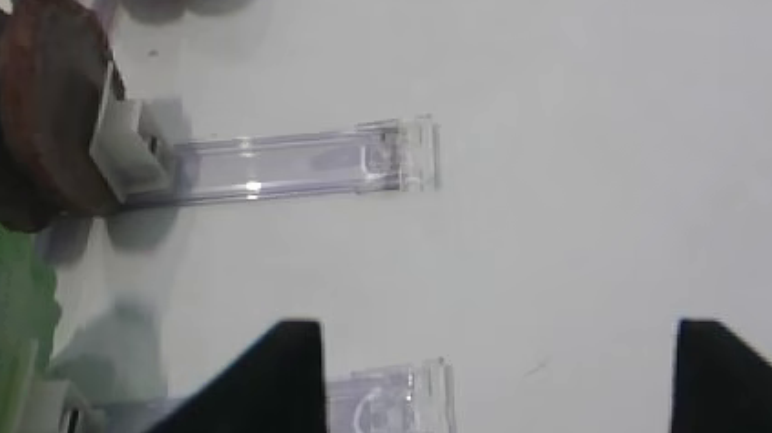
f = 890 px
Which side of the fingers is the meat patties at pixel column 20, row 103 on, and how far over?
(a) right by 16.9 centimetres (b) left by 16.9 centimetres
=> (b) left by 16.9 centimetres
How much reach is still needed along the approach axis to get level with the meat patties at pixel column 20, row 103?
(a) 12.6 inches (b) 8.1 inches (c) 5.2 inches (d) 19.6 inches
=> (b) 8.1 inches
